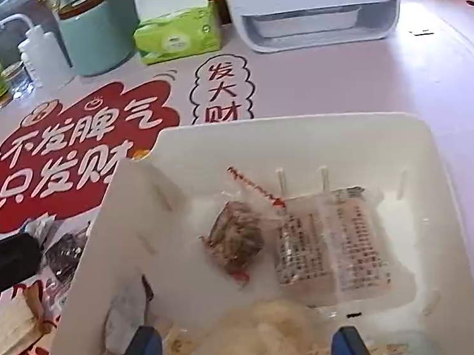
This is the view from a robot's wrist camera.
[request] Within the camera frame, is the brown snack bag @ (236, 234) situated up or down from the white bin @ (308, 125)?
[reply] Down
[request] Direction check: does moving the brown snack bag @ (236, 234) to the white bin @ (308, 125) mean going left or right in the image?
[reply] Right
[request] Is the brown snack bag @ (236, 234) narrow enough to fit between gripper fingers that open to 1 in?
[reply] Nope
